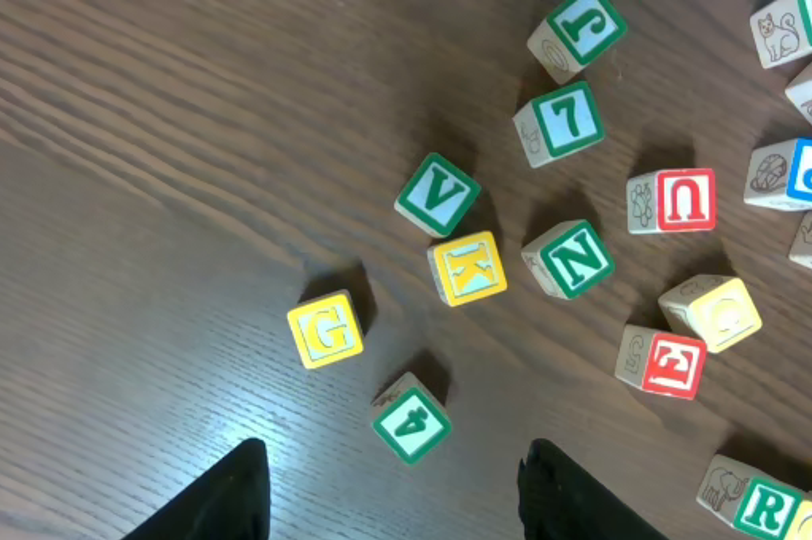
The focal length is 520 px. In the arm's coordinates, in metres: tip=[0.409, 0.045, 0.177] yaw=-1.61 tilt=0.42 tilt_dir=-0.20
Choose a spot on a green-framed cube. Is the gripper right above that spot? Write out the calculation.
Green-framed cube: pixel (439, 196)
Going straight down, the gripper lands at: (366, 343)
Error right in the image ≈ 0.034 m
Error up in the image ≈ 0.070 m
Image right, in the arm's axes = (cos(yaw), sin(yaw)) = (cos(-1.61), sin(-1.61)) = (-0.039, -0.999)
Image up, in the arm's axes = (-sin(yaw), cos(yaw)) = (0.999, -0.039)
Move = error right · image right + error up · image up = 0.034 · (-0.039, -0.999) + 0.070 · (0.999, -0.039) = (0.069, -0.037) m
Goal = tip + move = (0.409, 0.045) + (0.069, -0.037) = (0.478, 0.008) m
Length of the move = √(0.069² + (-0.037)²) = 0.078 m
Lined up (within 0.02 m)? 0.078 ≥ 0.02, so no
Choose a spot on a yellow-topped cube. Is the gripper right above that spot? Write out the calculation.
Yellow-topped cube: pixel (321, 318)
Going straight down, the gripper lands at: (366, 343)
Error right in the image ≈ -0.021 m
Error up in the image ≈ 0.012 m
Image right, in the arm's axes = (cos(yaw), sin(yaw)) = (cos(-1.61), sin(-1.61)) = (-0.039, -0.999)
Image up, in the arm's axes = (-sin(yaw), cos(yaw)) = (0.999, -0.039)
Move = error right · image right + error up · image up = -0.021 · (-0.039, -0.999) + 0.012 · (0.999, -0.039) = (0.013, 0.021) m
Goal = tip + move = (0.409, 0.045) + (0.013, 0.021) = (0.422, 0.066) m
Length of the move = √(0.013² + 0.021²) = 0.025 m
Lined up (within 0.02 m)? 0.025 ≥ 0.02, so no
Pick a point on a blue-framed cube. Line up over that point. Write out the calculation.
Blue-framed cube: pixel (798, 169)
Going straight down, the gripper lands at: (366, 343)
Error right in the image ≈ 0.214 m
Error up in the image ≈ 0.088 m
Image right, in the arm's axes = (cos(yaw), sin(yaw)) = (cos(-1.61), sin(-1.61)) = (-0.039, -0.999)
Image up, in the arm's axes = (-sin(yaw), cos(yaw)) = (0.999, -0.039)
Move = error right · image right + error up · image up = 0.214 · (-0.039, -0.999) + 0.088 · (0.999, -0.039) = (0.080, -0.217) m
Goal = tip + move = (0.409, 0.045) + (0.080, -0.217) = (0.489, -0.172) m
Length of the move = √(0.080² + (-0.217)²) = 0.231 m
Lined up already (within 0.02 m)? 0.231 ≥ 0.02, so no
